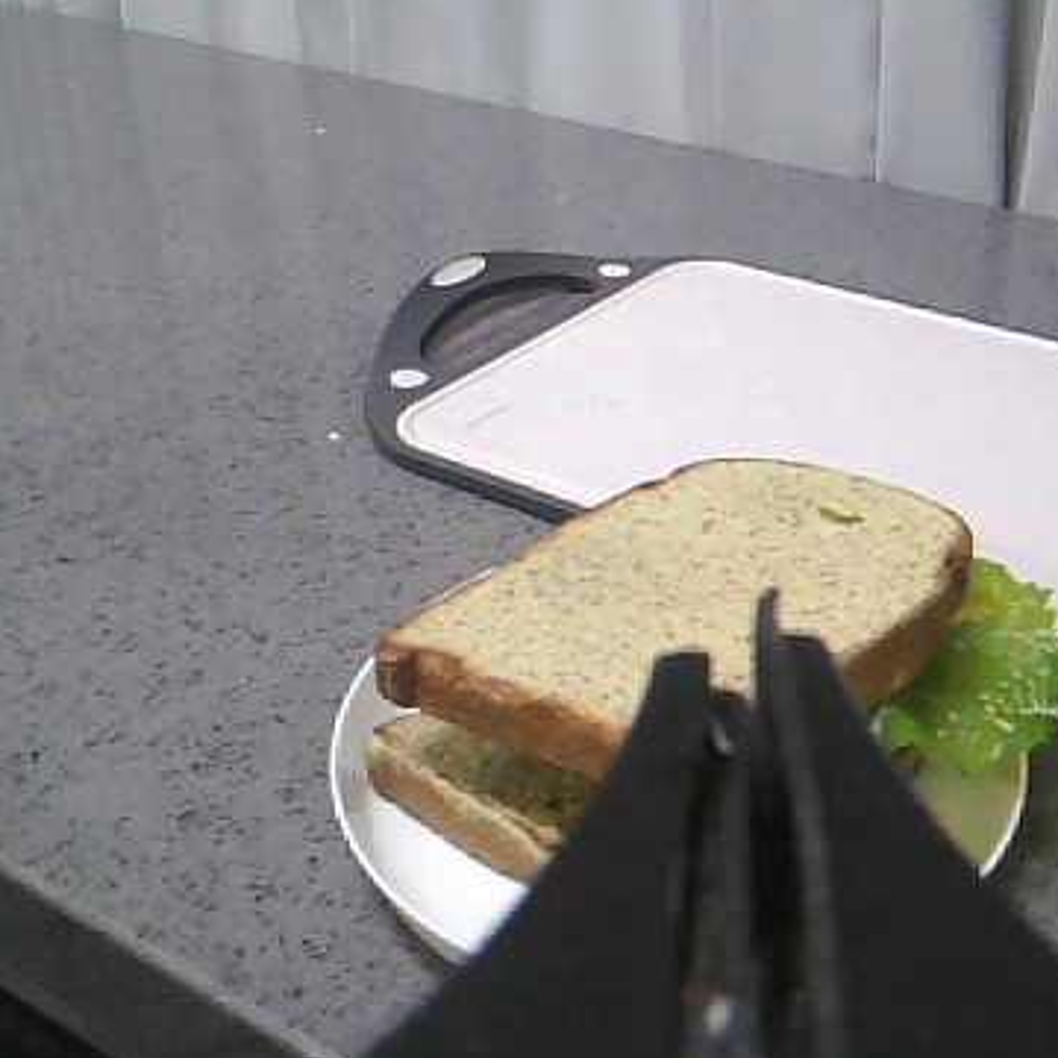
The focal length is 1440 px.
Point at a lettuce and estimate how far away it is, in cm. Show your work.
Location: (977, 703)
Edges: (938, 650), (1056, 727)
Apparent size = sqrt((1056 - 938)^2 + (727 - 650)^2) = 141 px
Real size ≈ 3.6 cm
Depth = focal length * real size / apparent size = 1440 * 3.6 / 141 = 36.8 cm
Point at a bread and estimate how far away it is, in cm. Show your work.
Location: (539, 650)
Edges: (381, 685), (971, 538)
Apparent size = sqrt((971 - 381)^2 + (685 - 538)^2) = 608 px
Real size ≈ 15.9 cm
Depth = focal length * real size / apparent size = 1440 * 15.9 / 608 = 37.7 cm
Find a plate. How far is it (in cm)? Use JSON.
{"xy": [448, 894], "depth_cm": 35.4}
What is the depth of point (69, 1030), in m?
0.394
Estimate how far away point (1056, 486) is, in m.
0.541
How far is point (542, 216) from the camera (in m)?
0.811
